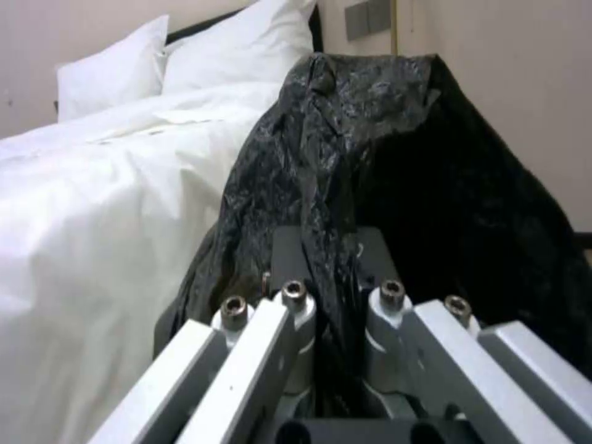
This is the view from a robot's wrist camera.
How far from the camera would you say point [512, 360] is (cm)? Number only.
8.0
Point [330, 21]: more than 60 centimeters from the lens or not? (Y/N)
Y.
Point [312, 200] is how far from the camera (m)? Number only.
0.130
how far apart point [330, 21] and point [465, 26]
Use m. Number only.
0.485
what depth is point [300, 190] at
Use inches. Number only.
5.6
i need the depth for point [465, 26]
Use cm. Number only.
103.5
